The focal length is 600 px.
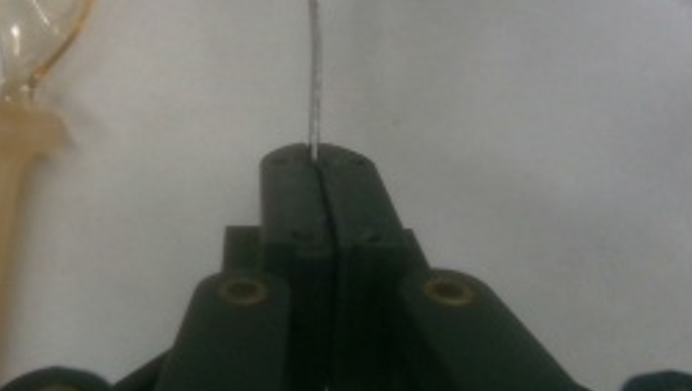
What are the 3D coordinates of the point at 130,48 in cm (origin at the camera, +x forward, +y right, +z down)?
(13.1, -5.0, -3.4)

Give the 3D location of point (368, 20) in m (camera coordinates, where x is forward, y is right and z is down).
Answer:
(0.135, 0.005, -0.040)

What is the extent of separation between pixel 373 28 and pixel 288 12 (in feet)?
0.065

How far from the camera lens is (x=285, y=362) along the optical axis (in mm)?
59

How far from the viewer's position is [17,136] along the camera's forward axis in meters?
0.119

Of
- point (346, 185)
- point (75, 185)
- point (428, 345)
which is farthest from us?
point (75, 185)

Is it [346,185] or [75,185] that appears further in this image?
[75,185]

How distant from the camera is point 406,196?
0.436 ft

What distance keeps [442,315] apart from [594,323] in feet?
0.255

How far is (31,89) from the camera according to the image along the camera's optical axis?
0.124 m

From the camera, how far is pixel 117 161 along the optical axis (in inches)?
5.12

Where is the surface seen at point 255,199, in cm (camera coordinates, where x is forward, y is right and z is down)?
(13.1, -2.0, 0.1)

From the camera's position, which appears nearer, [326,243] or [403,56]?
[326,243]

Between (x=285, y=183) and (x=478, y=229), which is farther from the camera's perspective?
(x=478, y=229)

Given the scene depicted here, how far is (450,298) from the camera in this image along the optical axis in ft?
0.234

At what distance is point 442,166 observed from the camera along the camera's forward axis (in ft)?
0.439

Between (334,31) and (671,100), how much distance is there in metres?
0.073

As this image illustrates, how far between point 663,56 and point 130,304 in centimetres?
12.7

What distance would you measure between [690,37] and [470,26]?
0.152ft

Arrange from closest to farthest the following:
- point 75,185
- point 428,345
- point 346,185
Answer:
1. point 428,345
2. point 346,185
3. point 75,185

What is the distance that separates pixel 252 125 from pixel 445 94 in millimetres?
43

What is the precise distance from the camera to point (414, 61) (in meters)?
0.135

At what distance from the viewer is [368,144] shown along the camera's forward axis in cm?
13.3
